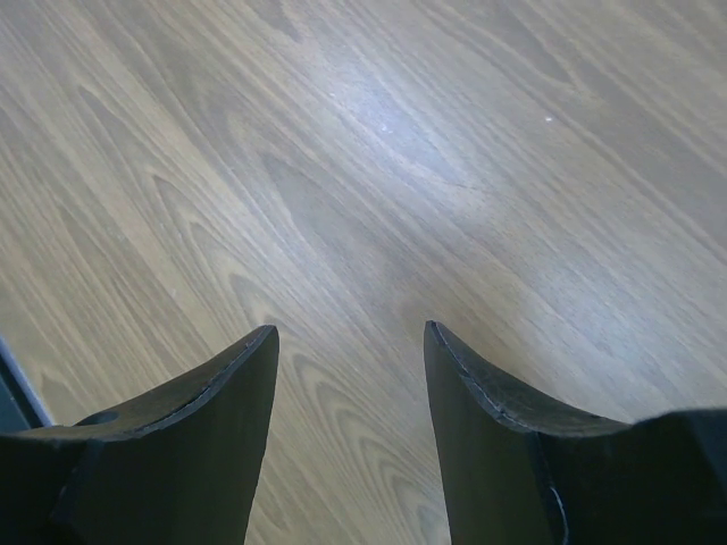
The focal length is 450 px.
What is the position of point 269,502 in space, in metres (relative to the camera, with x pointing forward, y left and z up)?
(0.270, 0.058, -0.137)

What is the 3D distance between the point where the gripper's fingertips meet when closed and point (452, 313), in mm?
103

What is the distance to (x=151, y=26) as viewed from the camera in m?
0.303

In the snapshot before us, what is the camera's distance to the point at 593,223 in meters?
0.219

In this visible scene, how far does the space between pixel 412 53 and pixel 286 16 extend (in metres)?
0.086

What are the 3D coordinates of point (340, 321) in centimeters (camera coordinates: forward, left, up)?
(25.8, 1.5, -2.6)

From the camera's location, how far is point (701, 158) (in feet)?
0.673

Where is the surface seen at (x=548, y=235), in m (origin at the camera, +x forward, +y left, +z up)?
(0.225, -0.092, 0.020)

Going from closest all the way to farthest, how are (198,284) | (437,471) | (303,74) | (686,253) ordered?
(686,253) < (437,471) < (303,74) < (198,284)

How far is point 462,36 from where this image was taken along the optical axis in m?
0.239

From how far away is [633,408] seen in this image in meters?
0.212

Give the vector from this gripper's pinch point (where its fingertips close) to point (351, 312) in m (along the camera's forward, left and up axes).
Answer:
(0.107, 0.003, -0.002)

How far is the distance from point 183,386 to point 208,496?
22 millimetres

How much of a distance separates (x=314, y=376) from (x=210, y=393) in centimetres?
17.8

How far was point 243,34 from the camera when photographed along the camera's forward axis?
0.920ft

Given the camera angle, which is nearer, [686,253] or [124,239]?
[686,253]

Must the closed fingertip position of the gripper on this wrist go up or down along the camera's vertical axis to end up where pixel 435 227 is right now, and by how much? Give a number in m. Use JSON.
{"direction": "up", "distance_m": 0.045}

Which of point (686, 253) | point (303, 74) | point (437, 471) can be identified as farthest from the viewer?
point (303, 74)

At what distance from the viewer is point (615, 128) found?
21.6 cm

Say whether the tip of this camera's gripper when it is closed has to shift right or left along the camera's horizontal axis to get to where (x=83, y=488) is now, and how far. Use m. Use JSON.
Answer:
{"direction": "left", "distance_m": 0.028}

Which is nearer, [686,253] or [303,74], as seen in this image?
[686,253]

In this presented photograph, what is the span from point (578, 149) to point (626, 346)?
99 millimetres

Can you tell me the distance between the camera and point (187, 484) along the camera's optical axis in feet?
0.246

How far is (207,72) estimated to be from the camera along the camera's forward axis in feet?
0.946

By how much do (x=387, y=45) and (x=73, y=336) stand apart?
29.1 centimetres

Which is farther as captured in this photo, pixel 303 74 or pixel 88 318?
pixel 88 318

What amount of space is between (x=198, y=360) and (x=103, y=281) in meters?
0.095
